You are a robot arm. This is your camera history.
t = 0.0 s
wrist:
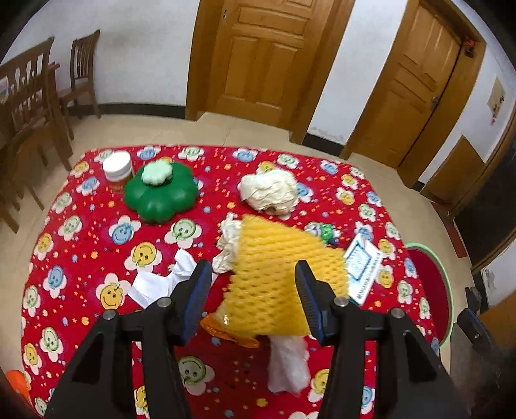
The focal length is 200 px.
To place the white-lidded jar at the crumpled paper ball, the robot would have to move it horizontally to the right in the image.
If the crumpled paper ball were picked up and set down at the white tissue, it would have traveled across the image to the left.
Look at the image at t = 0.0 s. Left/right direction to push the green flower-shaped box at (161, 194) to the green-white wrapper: right.
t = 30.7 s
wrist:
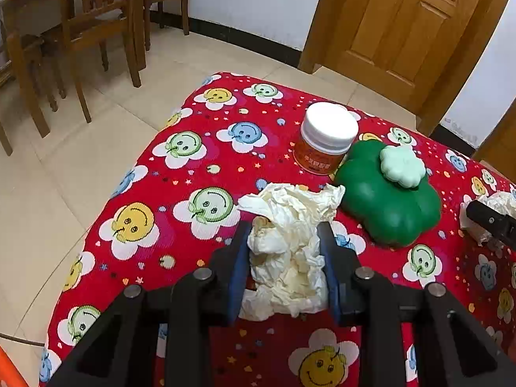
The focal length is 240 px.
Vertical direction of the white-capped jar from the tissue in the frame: up
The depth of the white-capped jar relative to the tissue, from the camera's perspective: farther.
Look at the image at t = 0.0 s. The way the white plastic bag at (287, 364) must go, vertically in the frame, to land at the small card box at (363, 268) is up.
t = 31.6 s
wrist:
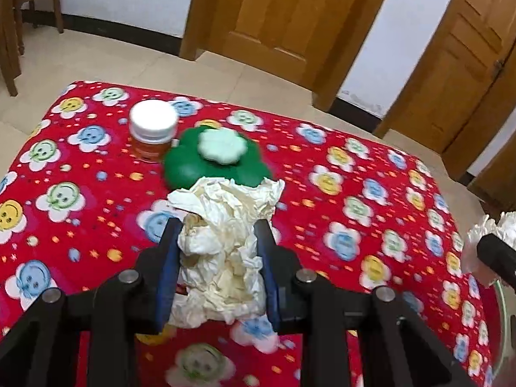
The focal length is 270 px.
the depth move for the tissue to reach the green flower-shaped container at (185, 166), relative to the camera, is farther
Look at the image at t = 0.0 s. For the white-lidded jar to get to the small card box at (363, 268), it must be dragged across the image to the right.
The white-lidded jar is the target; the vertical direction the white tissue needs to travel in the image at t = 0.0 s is up.
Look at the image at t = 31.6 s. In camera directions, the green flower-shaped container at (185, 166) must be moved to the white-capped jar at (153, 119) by 3 centimeters to the left, 4 centimeters up and 0 centimeters forward.
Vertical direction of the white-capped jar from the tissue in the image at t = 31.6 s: up
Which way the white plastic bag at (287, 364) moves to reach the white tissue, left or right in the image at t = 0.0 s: left.
